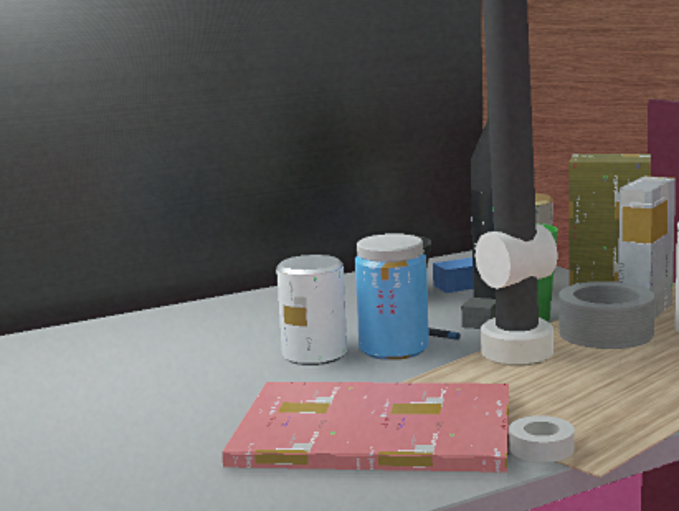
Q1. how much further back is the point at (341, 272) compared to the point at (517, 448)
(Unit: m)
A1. 0.257 metres

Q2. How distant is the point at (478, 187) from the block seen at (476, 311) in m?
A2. 0.166 metres

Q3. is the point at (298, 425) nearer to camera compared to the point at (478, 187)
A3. Yes

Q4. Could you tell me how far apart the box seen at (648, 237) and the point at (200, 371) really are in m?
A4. 0.541 metres

